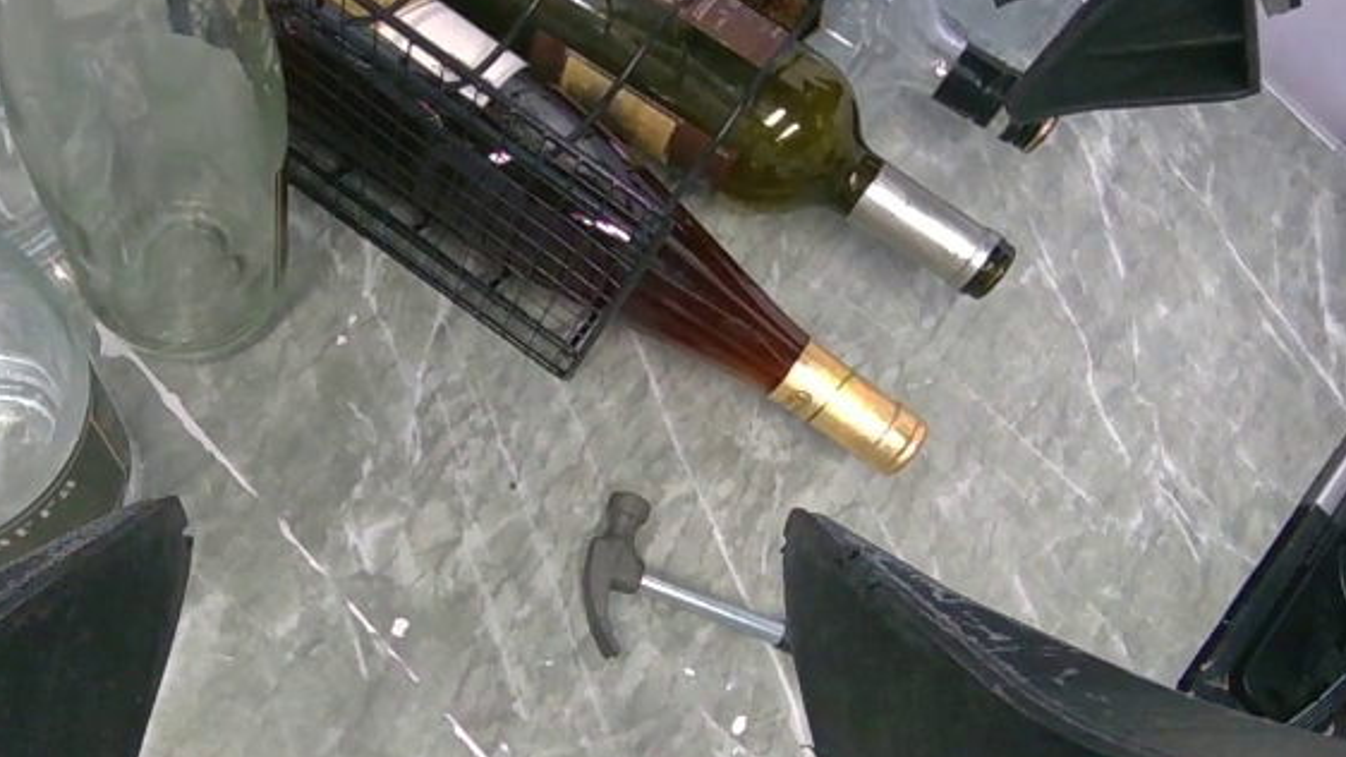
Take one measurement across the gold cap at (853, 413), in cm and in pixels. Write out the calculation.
True span ≈ 6.1 cm
Opposite edges: (791, 368), (914, 457)
Span in the image = √((914 - 791)² + (457 - 368)²) = 152 px
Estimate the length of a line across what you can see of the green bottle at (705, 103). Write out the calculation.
True span ≈ 7.1 cm
Opposite edges: (667, 163), (762, 17)
Span in the image = √((762 - 667)² + (163 - 17)²) = 174 px
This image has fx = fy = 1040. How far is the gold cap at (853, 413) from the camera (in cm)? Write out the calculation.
Depth = focal length · true span / span in the image = 1040 · 6.1 / 152 = 41.7 cm
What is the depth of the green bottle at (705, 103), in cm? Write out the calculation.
Depth = focal length · true span / span in the image = 1040 · 7.1 / 174 = 42.4 cm
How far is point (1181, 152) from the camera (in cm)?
57.5
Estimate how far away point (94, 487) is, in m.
0.32
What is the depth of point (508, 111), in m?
0.39
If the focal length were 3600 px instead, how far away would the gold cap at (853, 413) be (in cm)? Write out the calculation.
Depth = focal length · true span / span in the image = 3600 · 6.1 / 152 = 144.5 cm
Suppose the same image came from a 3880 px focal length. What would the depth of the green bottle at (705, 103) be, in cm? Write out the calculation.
Depth = focal length · true span / span in the image = 3880 · 7.1 / 174 = 158.3 cm
